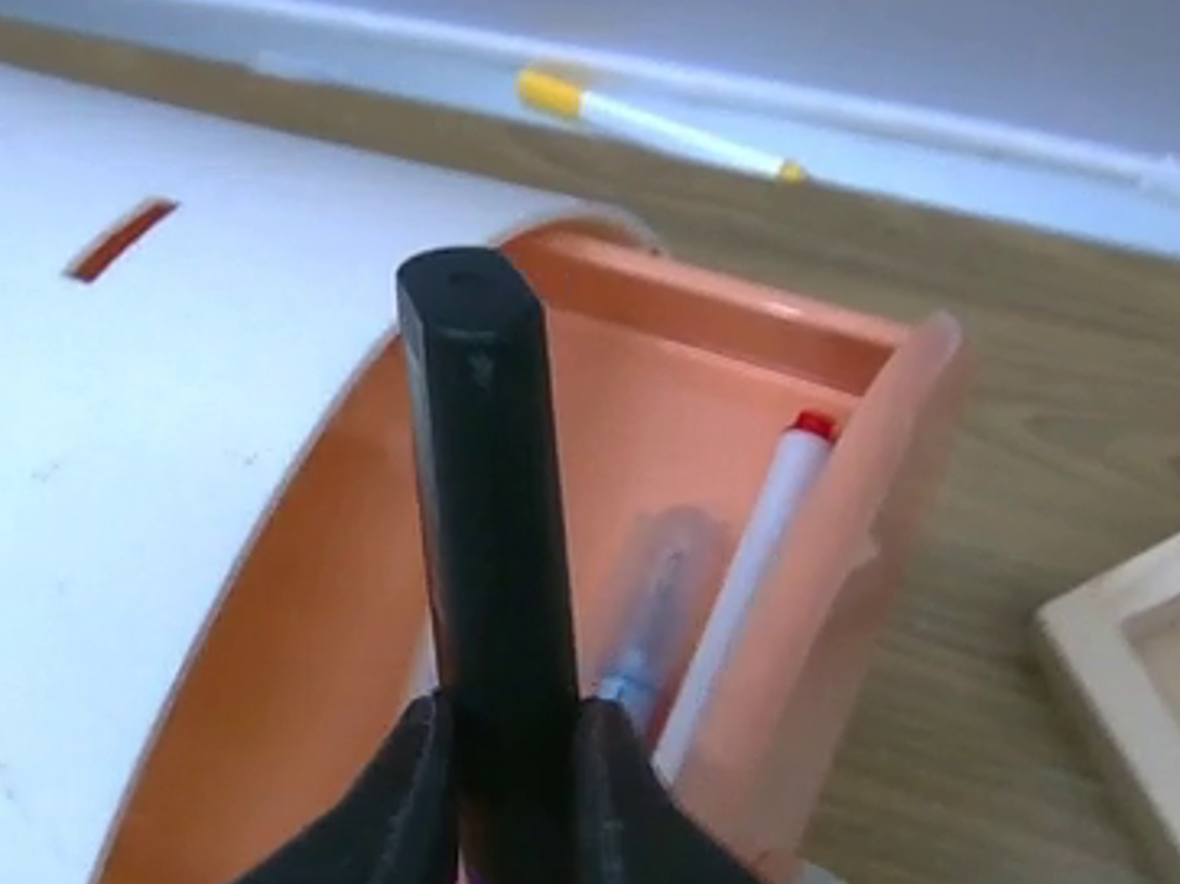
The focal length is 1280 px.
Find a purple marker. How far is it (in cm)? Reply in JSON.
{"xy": [469, 310], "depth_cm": 11.9}
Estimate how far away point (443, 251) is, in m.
0.127
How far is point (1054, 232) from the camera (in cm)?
42.0
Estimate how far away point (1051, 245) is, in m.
0.419
